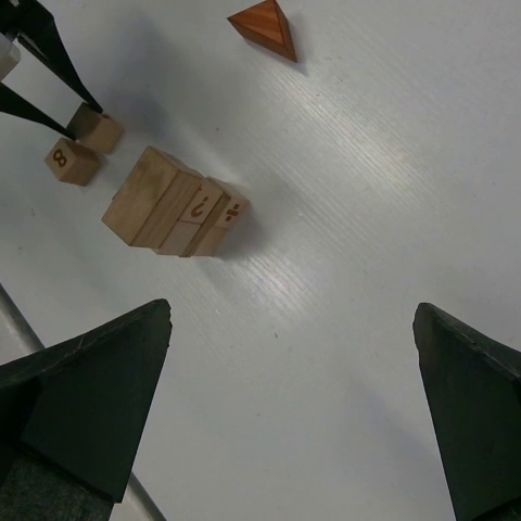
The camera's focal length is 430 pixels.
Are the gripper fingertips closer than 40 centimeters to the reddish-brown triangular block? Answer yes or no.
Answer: yes
